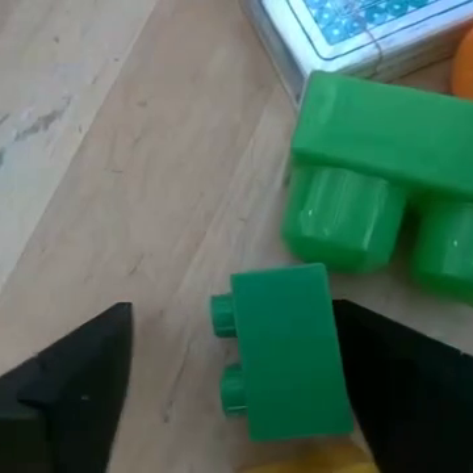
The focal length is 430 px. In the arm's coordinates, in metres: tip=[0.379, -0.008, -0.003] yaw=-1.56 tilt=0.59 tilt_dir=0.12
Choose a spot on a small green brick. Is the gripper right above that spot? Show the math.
Small green brick: pixel (284, 351)
Spot straight below the gripper: (227, 314)
Error right in the picture ≈ 0.011 m
Error up in the picture ≈ -0.008 m
Picture right, in the arm's axes = (cos(yaw), sin(yaw)) = (cos(-1.56), sin(-1.56)) = (0.011, -1.000)
Picture up, in the arm's axes = (-sin(yaw), cos(yaw)) = (1.000, 0.011)
Move = error right × picture right + error up × picture up = 0.011 × (0.011, -1.000) + (-0.008) × (1.000, 0.011) = (-0.008, -0.011) m
New position = tip + move = (0.379, -0.008) + (-0.008, -0.011) = (0.371, -0.019) m
Distance to move = √((-0.008)² + (-0.011)²) = 0.014 m
Lined up (within 0.02 m)? 0.014 < 0.02, so yes
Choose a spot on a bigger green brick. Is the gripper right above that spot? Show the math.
Bigger green brick: pixel (448, 197)
Spot straight below the gripper: (227, 314)
Error right in the picture ≈ 0.045 m
Error up in the picture ≈ 0.022 m
Picture right, in the arm's axes = (cos(yaw), sin(yaw)) = (cos(-1.56), sin(-1.56)) = (0.011, -1.000)
Picture up, in the arm's axes = (-sin(yaw), cos(yaw)) = (1.000, 0.011)
Move = error right × picture right + error up × picture up = 0.045 × (0.011, -1.000) + 0.022 × (1.000, 0.011) = (0.022, -0.045) m
New position = tip + move = (0.379, -0.008) + (0.022, -0.045) = (0.401, -0.053) m
Distance to move = √(0.022² + (-0.045)²) = 0.050 m
Lined up (within 0.02 m)? 0.050 ≥ 0.02, so no
